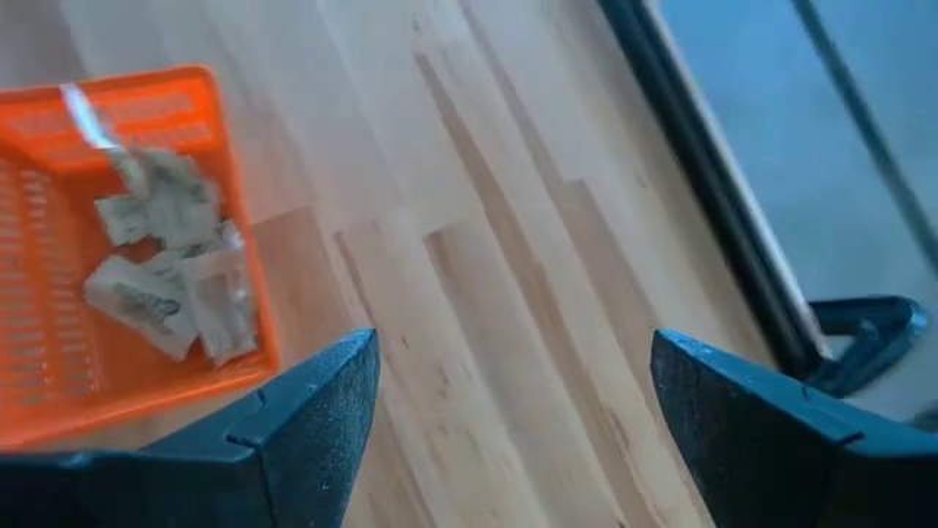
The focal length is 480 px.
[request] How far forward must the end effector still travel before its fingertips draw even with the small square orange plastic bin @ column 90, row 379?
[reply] Looks like 4.3 in.
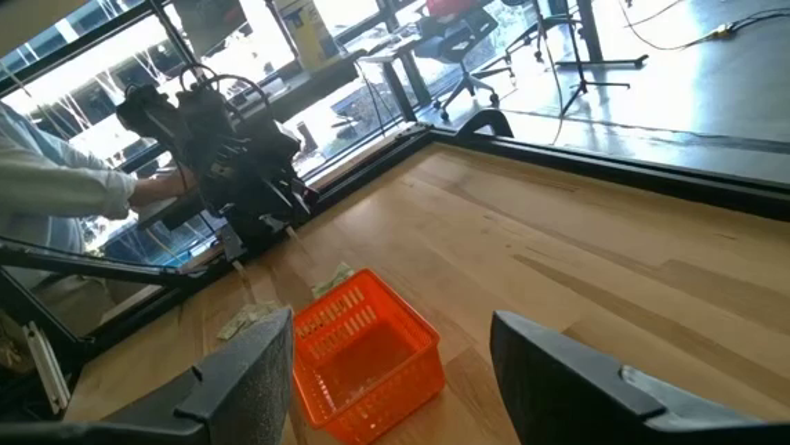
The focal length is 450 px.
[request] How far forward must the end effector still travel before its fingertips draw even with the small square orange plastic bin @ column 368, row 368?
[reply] Looks like 10.2 in.
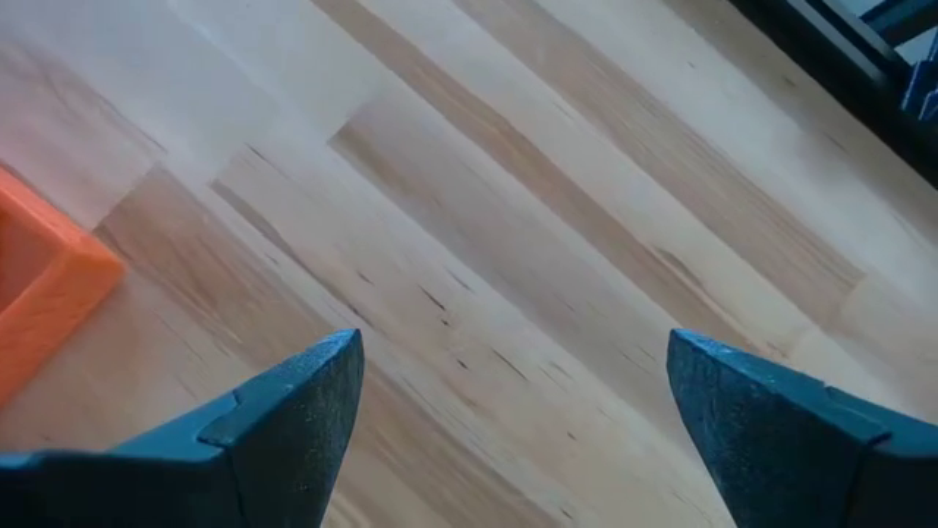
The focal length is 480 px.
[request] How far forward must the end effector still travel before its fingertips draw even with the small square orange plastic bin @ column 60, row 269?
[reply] Looks like 1.4 in.
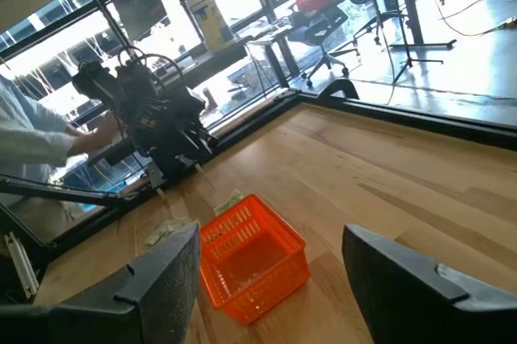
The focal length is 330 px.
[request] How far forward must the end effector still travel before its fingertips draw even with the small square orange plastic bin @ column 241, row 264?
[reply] Looks like 10.6 in.
